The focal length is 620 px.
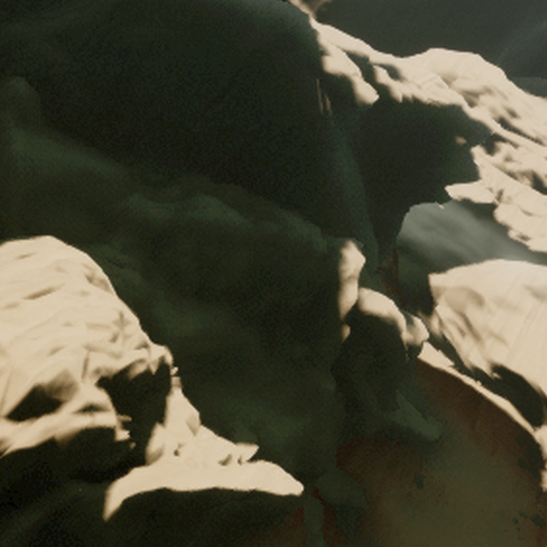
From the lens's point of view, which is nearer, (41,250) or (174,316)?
(41,250)

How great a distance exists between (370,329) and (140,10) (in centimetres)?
1834

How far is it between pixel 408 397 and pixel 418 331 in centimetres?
1325

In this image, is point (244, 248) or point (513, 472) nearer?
point (244, 248)

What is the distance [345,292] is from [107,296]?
1326cm

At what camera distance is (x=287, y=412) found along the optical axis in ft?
74.1

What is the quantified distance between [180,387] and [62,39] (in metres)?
18.2

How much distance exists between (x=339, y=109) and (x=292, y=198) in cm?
590

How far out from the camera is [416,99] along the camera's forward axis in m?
37.6

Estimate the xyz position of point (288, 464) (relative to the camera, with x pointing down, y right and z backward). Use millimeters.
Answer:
(5701, 484, -20757)

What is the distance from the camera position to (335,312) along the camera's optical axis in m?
26.9

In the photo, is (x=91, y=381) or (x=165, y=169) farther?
(x=165, y=169)

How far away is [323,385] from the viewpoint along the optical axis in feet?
81.1

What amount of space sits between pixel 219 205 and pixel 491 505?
24.6m

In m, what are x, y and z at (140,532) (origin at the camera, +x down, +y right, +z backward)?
(5.39, -2.88, -14.68)

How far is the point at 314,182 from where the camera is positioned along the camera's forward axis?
31.6 m

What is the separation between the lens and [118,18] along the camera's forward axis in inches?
1071

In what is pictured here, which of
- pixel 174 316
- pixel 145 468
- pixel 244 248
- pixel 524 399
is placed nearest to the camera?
pixel 145 468

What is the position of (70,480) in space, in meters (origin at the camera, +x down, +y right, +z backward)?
(4.04, -4.13, -13.65)

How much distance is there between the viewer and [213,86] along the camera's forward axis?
28794mm

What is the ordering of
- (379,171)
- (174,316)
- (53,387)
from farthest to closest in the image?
(379,171) → (174,316) → (53,387)

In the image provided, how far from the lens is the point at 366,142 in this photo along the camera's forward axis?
127 ft

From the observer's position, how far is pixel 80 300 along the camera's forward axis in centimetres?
1538
